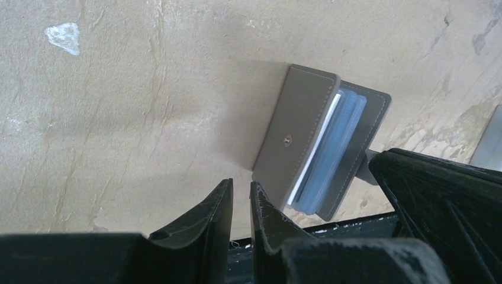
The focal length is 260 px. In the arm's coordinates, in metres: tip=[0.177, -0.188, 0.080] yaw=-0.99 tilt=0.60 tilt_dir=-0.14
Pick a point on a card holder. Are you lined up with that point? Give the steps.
Card holder: pixel (307, 103)
Going straight down, the gripper lands at: (207, 141)
Offset right in the picture ≈ 0.063 m
Offset up in the picture ≈ 0.036 m
Picture right, in the arm's axes = (cos(yaw), sin(yaw)) = (cos(-0.99), sin(-0.99)) = (0.549, -0.836)
Picture up, in the arm's axes = (-sin(yaw), cos(yaw)) = (0.836, 0.549)
Move = offset right · picture right + offset up · picture up = 0.063 · (0.549, -0.836) + 0.036 · (0.836, 0.549) = (0.065, -0.033) m
Target = tip + move = (0.177, -0.188) + (0.065, -0.033) = (0.242, -0.221) m
Distance to move = √(0.065² + (-0.033)²) = 0.073 m
Lined up (within 0.02 m)? 0.073 ≥ 0.02, so no
